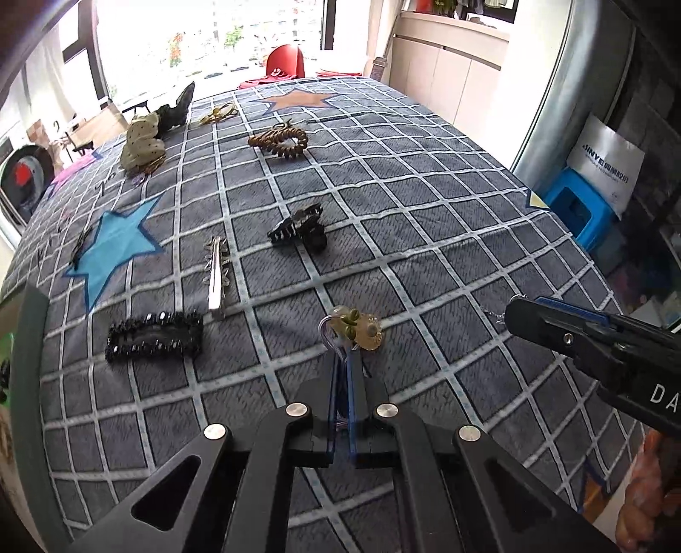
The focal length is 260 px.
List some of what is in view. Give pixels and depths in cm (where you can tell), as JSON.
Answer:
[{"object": "green-edged jewelry tray", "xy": [26, 383]}, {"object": "brown spiral tie", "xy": [281, 141]}, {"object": "black beaded clip", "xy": [155, 337], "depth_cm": 12.3}, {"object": "silver crystal hairpin", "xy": [217, 272], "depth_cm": 14.8}, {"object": "beige dotted bow", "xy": [143, 143], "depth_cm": 21.6}, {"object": "grey checked bedspread", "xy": [425, 204], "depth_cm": 20.3}]

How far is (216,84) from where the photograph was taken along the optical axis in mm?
1388

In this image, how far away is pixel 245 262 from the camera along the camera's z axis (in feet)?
0.527

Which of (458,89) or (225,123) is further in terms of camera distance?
(458,89)

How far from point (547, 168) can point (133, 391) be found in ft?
4.097

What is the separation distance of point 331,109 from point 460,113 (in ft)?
4.615

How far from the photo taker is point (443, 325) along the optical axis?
14.6 cm

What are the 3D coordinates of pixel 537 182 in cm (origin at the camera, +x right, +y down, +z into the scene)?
(80.0, -44.8, 79.3)

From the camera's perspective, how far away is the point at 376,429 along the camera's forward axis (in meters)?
0.075

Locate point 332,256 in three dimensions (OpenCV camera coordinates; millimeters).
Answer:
(-7, -22, 167)

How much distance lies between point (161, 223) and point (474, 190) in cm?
28.9

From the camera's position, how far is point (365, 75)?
143.7 centimetres

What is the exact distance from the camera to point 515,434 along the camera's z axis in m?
0.111

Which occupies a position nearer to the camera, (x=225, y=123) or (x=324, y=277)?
(x=324, y=277)

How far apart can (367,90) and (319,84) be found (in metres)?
0.101

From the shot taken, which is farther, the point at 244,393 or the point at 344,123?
the point at 344,123

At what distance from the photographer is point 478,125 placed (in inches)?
44.16

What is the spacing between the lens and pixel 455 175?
9.23 inches
